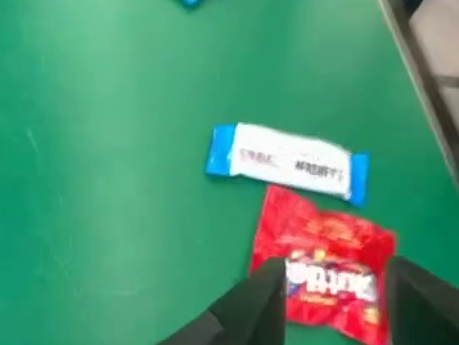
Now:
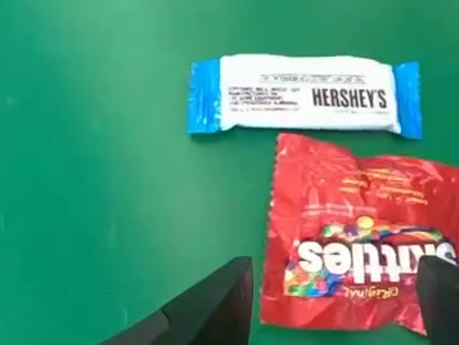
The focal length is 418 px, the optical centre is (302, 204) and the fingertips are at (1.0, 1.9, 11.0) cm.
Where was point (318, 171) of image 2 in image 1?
[291, 214]
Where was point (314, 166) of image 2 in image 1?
[289, 211]
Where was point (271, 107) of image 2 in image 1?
[266, 166]
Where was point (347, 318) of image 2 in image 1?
[299, 315]
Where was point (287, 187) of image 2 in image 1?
[269, 221]
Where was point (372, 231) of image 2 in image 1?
[322, 259]
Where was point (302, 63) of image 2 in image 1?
[291, 142]
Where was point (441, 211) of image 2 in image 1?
[370, 255]
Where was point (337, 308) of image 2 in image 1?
[294, 306]
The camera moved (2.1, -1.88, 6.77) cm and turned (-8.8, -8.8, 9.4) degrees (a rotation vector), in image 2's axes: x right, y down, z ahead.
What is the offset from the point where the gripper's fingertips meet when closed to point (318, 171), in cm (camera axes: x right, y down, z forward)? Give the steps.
In image 1: (291, 214)
Lens distortion: small
Corrected for the turn = (291, 214) rotated by (8.8, 8.8, -9.4) degrees = (352, 146)
Shift in x = 352 − 318 = 34 px
Pixels from centre = 352 − 302 = 50 px
Depth = (focal length × move right − pixels from centre × move ahead) / shift = (418 × 2.1 − 50 × 6.77) / 34 = (877.8 − 338.5) / 34 = 539.3 / 34 = 15.9 cm
Right of the camera = (x − centre x) × depth / focal length = (318 − 302) × 15.9 / 418 = 0.6 cm
Down from the camera = (y − centre y) × depth / focal length = (171 − 204) × 15.9 / 418 = -1.3 cm
From the fingertips = (right, down, depth) − fingertips = (0.6, -1.3, 15.9) − (1.0, 1.9, 11.0) = (-0.4, -3.2, 4.9) cm
Would closing now pinch that exact spot? no
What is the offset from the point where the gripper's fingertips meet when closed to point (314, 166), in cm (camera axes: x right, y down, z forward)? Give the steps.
In image 1: (289, 211)
Lens distortion: small
Corrected for the turn = (289, 211) rotated by (8.8, 8.8, -9.4) degrees = (349, 143)
Shift in x = 349 − 314 = 35 px
Pixels from centre = 349 − 302 = 47 px
Depth = (focal length × move right − pixels from centre × move ahead) / shift = (418 × 2.1 − 47 × 6.77) / 35 = (877.8 − 318.19) / 35 = 559.61 / 35 = 16.0 cm
Right of the camera = (x − centre x) × depth / focal length = (314 − 302) × 16.0 / 418 = 0.5 cm
Down from the camera = (y − centre y) × depth / focal length = (166 − 204) × 16.0 / 418 = -1.5 cm
From the fingertips = (right, down, depth) − fingertips = (0.5, -1.5, 16.0) − (1.0, 1.9, 11.0) = (-0.5, -3.4, 5.0) cm
Would closing now pinch that exact spot? no
